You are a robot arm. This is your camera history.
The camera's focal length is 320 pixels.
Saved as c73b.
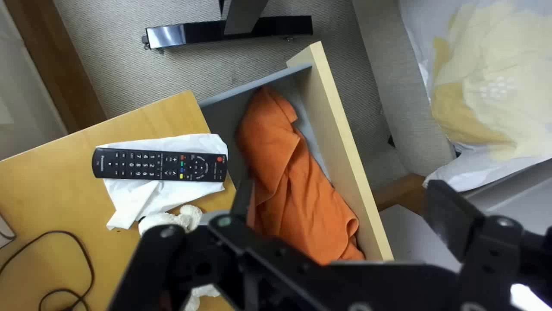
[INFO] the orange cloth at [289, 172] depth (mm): 799
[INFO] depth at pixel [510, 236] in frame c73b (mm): 106
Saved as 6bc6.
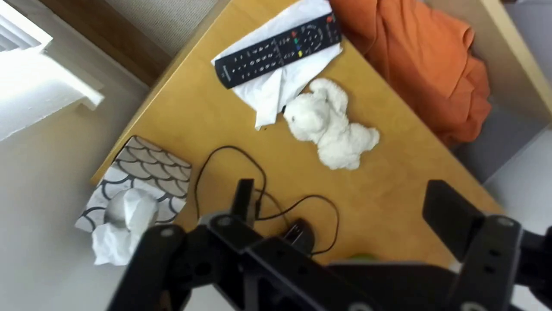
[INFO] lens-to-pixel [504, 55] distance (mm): 698
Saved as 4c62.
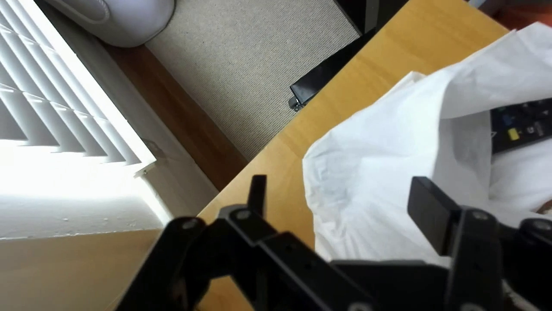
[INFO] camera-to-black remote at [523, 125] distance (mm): 215
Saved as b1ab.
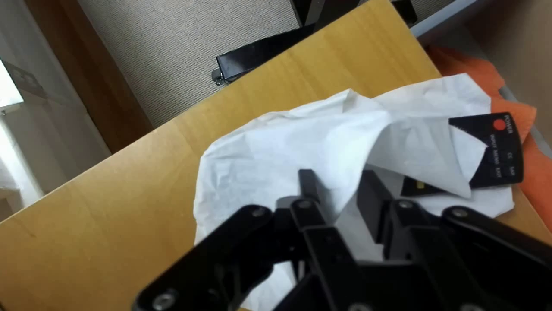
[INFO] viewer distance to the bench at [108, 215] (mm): 216
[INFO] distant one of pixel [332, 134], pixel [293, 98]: pixel [293, 98]
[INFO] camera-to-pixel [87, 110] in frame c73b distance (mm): 1212
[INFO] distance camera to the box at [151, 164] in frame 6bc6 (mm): 490
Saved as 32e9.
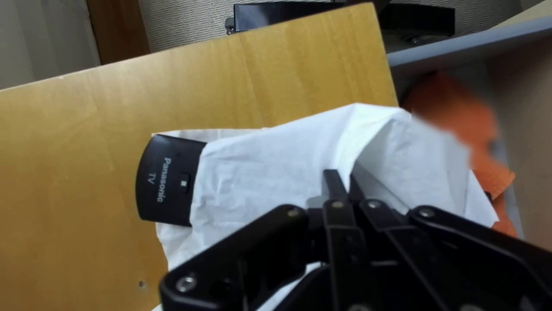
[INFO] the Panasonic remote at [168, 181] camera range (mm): 180
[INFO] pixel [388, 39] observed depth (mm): 961
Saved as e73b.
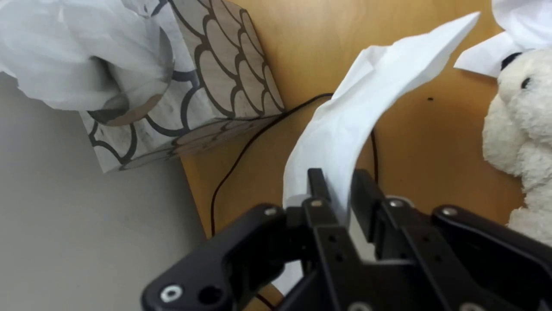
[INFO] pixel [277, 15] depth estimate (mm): 306
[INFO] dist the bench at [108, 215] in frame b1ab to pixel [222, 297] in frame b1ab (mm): 168
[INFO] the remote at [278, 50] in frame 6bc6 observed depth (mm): 503
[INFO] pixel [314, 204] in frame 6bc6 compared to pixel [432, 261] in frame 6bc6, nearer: pixel [314, 204] in frame 6bc6
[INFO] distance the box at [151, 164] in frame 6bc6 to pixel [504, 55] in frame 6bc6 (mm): 762
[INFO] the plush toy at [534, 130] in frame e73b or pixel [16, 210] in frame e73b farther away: pixel [16, 210] in frame e73b
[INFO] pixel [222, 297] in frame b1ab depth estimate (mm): 83
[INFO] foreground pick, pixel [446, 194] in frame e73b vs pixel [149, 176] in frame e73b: pixel [446, 194] in frame e73b
